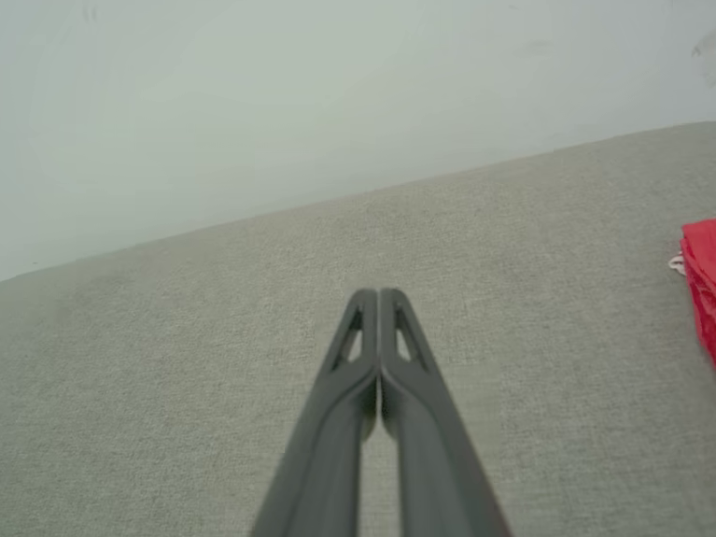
Q: Report the depth value at the point at (209, 417). Use a full sentence.
A: By my estimate, the point at (209, 417) is 291 millimetres from the camera.
Q: Depth reading at the point at (147, 372)? Use a full sentence.
A: The point at (147, 372) is at a depth of 344 millimetres.
Q: distance from the point at (209, 417) to the point at (147, 372)? Use a full sentence.
A: The segment joining the point at (209, 417) and the point at (147, 372) has a length of 85 millimetres.
Q: Taking 700 millimetres as the threshold, is the point at (310, 219) beyond it from the camera?
A: no
